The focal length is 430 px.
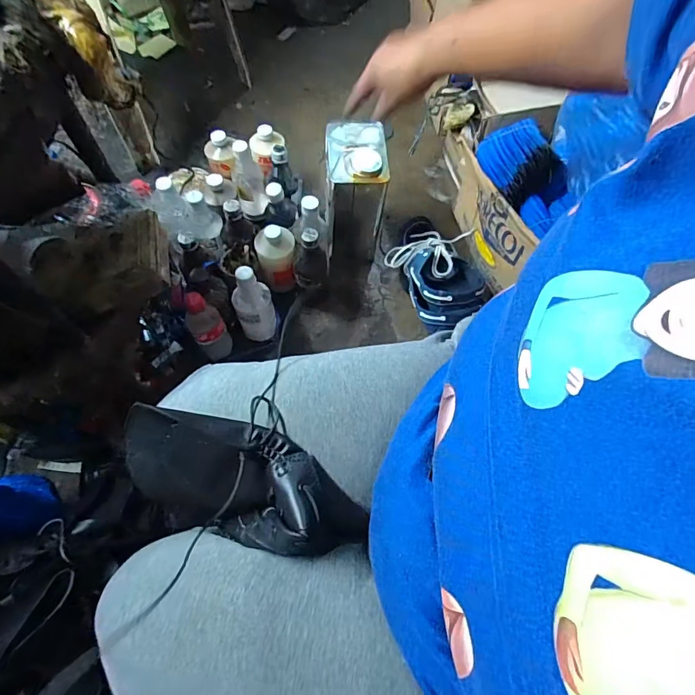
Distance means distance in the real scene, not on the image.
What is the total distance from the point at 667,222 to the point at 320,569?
11.47 inches

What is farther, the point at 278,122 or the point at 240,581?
the point at 278,122

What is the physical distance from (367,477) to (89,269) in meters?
0.434

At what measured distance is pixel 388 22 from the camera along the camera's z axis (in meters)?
1.450

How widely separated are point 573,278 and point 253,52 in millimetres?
1427

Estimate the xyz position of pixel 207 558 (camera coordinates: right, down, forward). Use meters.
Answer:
(-0.104, 0.157, 0.319)

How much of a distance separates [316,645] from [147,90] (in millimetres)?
1329

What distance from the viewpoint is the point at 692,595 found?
0.118m

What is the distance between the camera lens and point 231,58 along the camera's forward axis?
115.3 cm

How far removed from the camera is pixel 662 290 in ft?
0.472

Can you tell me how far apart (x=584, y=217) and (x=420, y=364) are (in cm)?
19.9

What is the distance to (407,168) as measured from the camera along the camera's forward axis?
3.456ft

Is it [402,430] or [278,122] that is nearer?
[402,430]

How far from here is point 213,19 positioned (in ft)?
4.007

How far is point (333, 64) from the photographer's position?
4.410 feet

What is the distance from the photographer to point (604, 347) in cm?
14.8

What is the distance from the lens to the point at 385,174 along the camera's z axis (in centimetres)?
74.1

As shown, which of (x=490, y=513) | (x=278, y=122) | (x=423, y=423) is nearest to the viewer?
(x=490, y=513)

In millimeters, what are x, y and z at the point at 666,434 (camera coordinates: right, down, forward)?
(98, 27, 132)

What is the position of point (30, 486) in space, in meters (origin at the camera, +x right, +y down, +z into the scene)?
(-0.507, 0.223, 0.688)

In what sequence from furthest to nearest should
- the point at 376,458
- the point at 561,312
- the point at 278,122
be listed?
the point at 278,122, the point at 376,458, the point at 561,312

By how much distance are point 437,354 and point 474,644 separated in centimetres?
21.6

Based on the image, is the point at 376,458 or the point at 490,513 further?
the point at 376,458
